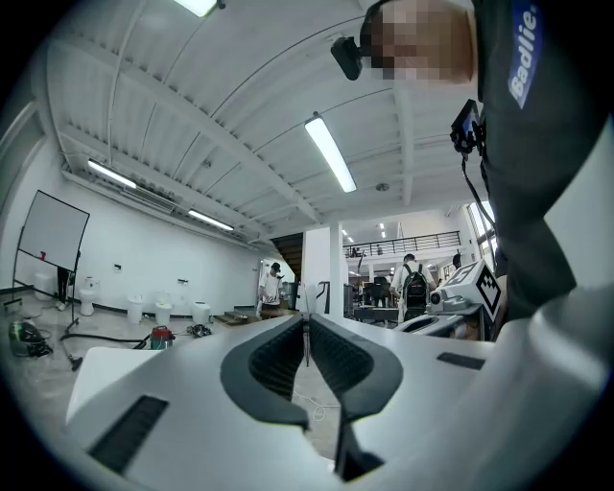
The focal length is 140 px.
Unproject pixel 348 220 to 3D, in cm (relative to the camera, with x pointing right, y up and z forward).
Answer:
(92.4, 55.1, 314.6)

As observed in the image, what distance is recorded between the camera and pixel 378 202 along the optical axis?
2.88 m

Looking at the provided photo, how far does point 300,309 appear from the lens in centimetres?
342.3

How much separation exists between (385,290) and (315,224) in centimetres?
225.6

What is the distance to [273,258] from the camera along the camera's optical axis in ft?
19.14

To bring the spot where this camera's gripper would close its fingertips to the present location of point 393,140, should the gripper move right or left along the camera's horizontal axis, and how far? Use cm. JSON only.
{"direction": "right", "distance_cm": 112.1}

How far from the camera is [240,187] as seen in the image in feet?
8.49

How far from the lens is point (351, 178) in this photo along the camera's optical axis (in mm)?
1843

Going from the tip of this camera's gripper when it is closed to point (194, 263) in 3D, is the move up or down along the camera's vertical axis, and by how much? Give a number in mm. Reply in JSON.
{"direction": "down", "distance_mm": 507}

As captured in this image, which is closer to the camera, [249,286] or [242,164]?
[242,164]

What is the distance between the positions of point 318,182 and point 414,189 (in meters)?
1.87

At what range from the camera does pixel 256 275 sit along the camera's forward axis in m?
5.64

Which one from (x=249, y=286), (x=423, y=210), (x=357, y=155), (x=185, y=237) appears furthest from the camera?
(x=249, y=286)

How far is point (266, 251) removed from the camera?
5646 mm

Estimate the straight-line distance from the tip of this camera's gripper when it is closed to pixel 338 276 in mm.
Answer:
2929

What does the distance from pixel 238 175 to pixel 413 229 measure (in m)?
8.11

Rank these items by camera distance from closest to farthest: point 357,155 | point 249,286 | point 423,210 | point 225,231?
point 357,155
point 423,210
point 225,231
point 249,286

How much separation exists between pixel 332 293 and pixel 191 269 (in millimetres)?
4032

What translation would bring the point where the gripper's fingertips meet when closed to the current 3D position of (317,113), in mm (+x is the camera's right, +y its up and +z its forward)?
(97, 1479, 1145)

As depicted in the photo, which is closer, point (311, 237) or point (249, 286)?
point (311, 237)

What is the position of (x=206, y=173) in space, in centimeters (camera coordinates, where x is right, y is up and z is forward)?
(-180.2, 128.8, 214.2)

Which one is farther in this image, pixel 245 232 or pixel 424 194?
pixel 245 232

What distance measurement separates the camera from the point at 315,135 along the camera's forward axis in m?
1.27

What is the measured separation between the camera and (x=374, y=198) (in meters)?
2.74

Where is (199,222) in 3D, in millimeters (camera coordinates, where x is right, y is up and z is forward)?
(-3449, 695, 3979)

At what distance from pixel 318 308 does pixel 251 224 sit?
286.3cm

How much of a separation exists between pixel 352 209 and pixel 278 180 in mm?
1748
